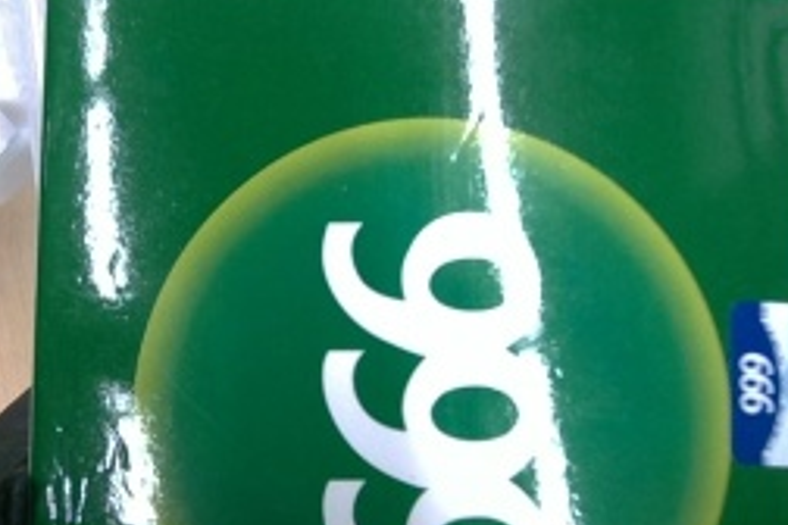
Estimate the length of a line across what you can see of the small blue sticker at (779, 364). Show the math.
Real size ≈ 1.5 cm
Opposite edges: (777, 303), (783, 465)
Apparent size = √((783 − 777)² + (465 − 303)²) = 162 px
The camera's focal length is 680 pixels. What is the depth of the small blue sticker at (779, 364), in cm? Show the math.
Depth = focal length × real size ÷ apparent size = 680 × 1.5 ÷ 162 = 6.3 cm
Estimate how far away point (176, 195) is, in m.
0.064
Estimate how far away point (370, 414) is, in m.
0.062
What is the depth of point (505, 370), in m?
0.062
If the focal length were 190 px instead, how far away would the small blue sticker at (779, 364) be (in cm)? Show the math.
Depth = focal length × real size ÷ apparent size = 190 × 1.5 ÷ 162 = 1.8 cm
